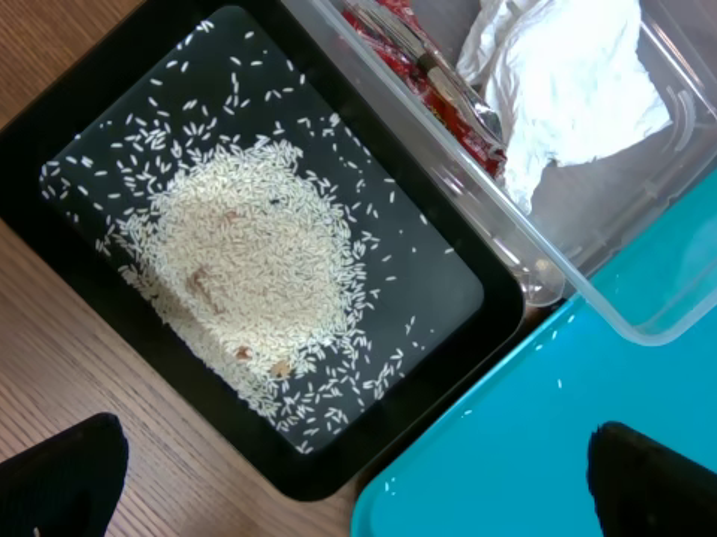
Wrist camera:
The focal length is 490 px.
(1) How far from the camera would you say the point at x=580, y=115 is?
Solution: 29.6 centimeters
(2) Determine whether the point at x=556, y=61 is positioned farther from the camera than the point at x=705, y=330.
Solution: no
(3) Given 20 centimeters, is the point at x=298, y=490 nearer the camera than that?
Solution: no
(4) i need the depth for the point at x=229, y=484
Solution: 32.4 centimeters
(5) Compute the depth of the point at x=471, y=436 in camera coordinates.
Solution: 33.0 centimeters
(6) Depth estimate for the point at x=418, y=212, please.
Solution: 31.1 centimeters
